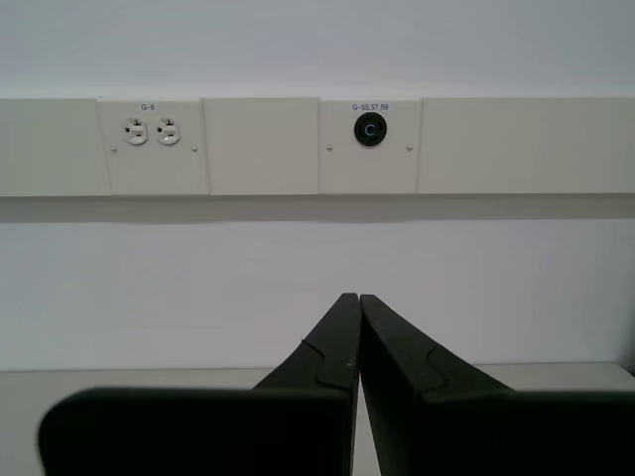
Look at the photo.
- the spot at 165,268 vs the spot at 373,104 nearer: The spot at 373,104
- the spot at 127,76 or the spot at 371,398 farther away: The spot at 127,76
- the spot at 373,104 to the spot at 561,273 straight line: 42.4 cm
- the spot at 430,221 camera distance: 58.6 cm
- sensor-to-spot at 293,306 distance: 63.1 cm
- the spot at 561,273 range from camera: 62.4 cm
